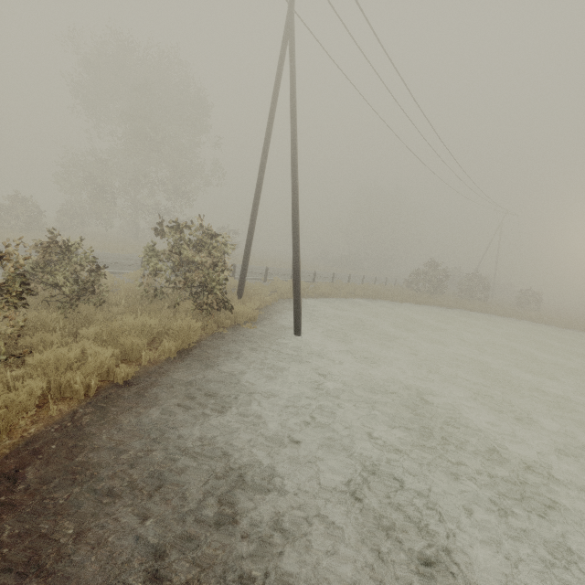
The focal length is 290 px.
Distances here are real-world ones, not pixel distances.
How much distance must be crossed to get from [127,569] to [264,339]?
255 inches

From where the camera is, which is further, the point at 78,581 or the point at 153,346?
the point at 153,346

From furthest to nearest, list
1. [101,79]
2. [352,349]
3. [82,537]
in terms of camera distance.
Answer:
[101,79] > [352,349] > [82,537]

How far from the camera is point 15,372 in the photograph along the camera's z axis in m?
4.39

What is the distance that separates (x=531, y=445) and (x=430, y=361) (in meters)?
4.20

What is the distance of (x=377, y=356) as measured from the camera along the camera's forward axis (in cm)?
949

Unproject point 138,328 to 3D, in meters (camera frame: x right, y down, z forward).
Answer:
(-3.45, 0.81, 6.56)

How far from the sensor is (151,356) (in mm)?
6305

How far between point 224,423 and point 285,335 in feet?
17.0

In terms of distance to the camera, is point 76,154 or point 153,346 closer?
point 153,346

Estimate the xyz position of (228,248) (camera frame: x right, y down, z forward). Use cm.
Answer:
(-203, -140, 923)

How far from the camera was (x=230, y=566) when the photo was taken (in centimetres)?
268

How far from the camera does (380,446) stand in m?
4.88

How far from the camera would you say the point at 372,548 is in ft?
10.2

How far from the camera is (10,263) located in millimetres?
4406

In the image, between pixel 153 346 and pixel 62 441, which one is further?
pixel 153 346

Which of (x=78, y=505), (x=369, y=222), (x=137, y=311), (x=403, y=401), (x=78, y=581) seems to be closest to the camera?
(x=78, y=581)

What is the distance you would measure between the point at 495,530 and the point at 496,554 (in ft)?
1.27

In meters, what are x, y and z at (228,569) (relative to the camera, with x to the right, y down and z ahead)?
(-0.58, 2.51, 2.65)

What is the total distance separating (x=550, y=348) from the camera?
16.0m

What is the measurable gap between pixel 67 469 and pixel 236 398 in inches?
103

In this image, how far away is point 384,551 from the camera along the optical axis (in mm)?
3111
